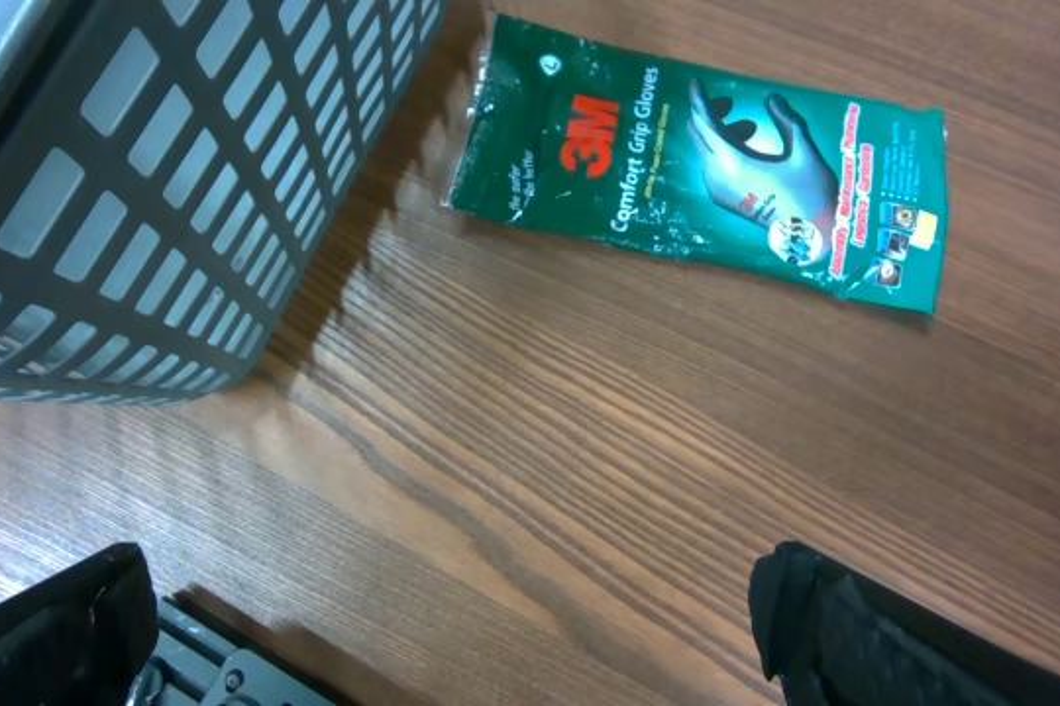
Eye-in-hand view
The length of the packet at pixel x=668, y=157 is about 29.3 cm.
